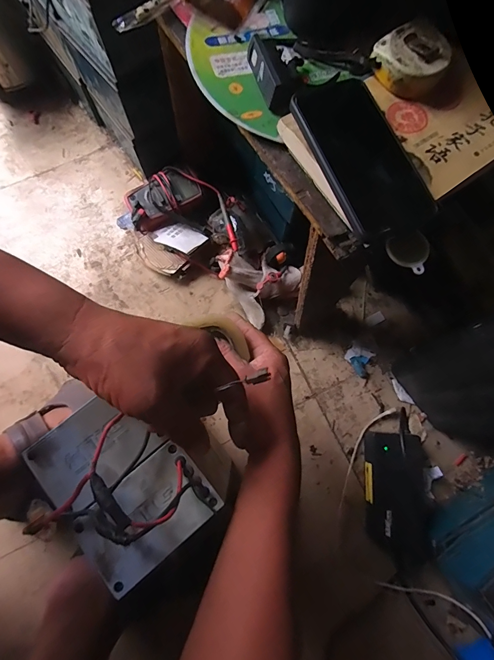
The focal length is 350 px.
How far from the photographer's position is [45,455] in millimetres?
304

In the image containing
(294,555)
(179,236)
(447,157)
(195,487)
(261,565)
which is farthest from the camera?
(179,236)

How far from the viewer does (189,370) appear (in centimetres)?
25.1

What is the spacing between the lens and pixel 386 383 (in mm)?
591

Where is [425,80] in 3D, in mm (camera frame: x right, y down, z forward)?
(174, -242, 341)

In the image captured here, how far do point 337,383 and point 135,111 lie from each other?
53.4cm

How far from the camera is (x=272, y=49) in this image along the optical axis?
1.168ft

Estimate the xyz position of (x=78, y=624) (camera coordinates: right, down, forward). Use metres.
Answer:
(-0.180, 0.314, 0.374)

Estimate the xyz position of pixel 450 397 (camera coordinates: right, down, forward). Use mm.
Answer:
(269, 89, 463)

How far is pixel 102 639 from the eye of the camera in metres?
0.38

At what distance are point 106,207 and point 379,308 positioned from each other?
53.7 cm

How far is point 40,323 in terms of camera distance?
0.724 feet

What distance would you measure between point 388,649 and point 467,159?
2.371 ft

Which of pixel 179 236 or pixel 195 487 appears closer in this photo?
pixel 195 487

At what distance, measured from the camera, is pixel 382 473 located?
21.05 inches

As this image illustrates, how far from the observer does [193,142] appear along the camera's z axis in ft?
1.94

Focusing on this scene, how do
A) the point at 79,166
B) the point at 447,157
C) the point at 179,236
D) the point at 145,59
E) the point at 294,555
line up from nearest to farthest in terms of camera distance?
the point at 447,157, the point at 145,59, the point at 294,555, the point at 179,236, the point at 79,166

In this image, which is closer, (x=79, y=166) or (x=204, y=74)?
(x=204, y=74)

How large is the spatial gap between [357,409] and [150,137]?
564mm

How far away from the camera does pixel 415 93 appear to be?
35.0 centimetres

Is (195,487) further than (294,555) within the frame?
No

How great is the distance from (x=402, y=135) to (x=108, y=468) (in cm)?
41.5

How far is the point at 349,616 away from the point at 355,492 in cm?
16.4
